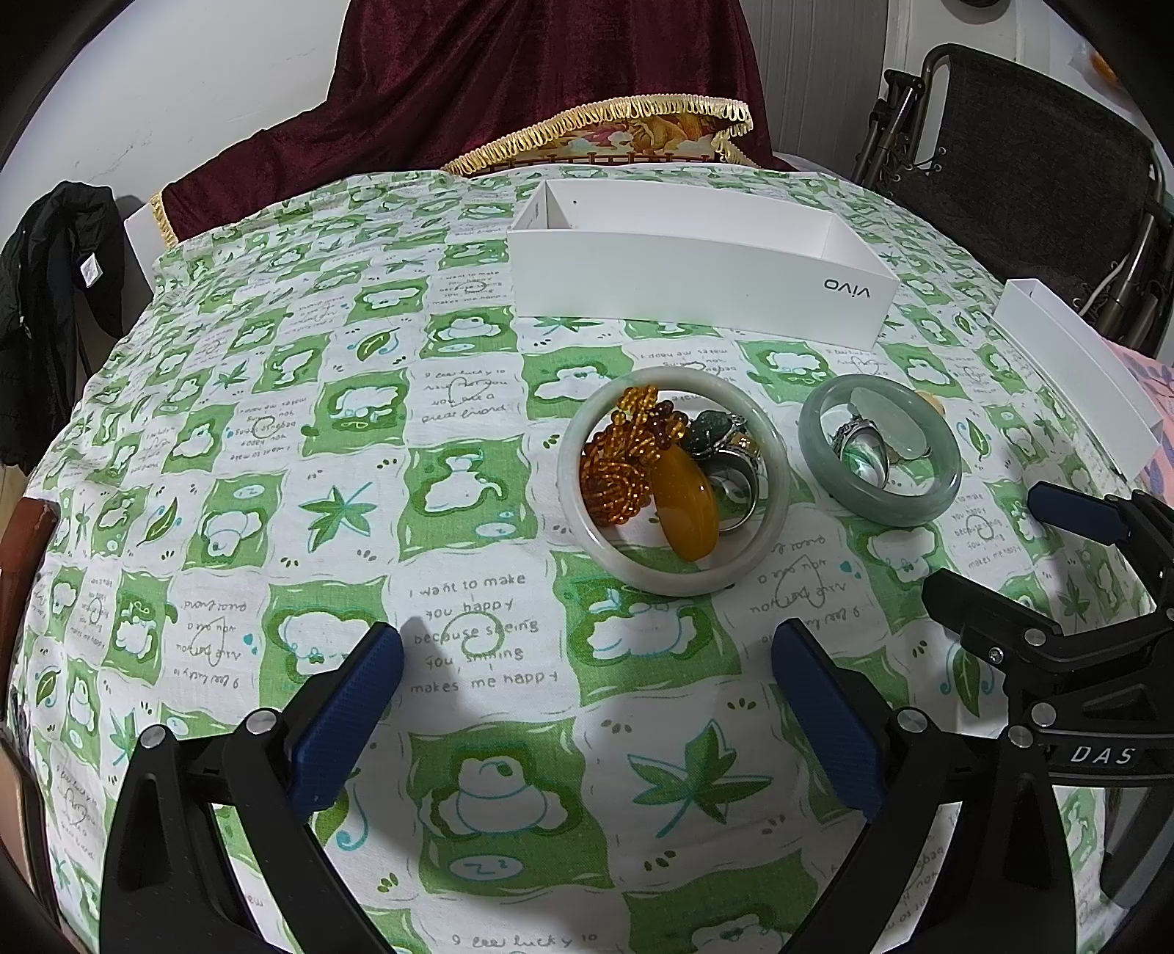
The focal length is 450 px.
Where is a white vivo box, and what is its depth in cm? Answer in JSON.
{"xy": [593, 246], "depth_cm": 17.0}
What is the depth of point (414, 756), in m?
0.092
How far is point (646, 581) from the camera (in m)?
0.117
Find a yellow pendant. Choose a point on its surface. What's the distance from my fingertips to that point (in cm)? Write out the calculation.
Where the fingertips would meet: pixel (587, 616), depth ≈ 13.1 cm
Yellow pendant: pixel (687, 508), depth ≈ 11.6 cm
Forward = object depth − fingertip depth = 11.6 − 13.1 = -1.5 cm
Right of the fingertips ≈ 2.6 cm
Down from the fingertips ≈ -3.2 cm
Total distance = √(forward² + right² + down²) = √((-1.5)² + 2.6² + (-3.2)²) = 4.4 cm
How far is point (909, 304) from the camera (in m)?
0.231
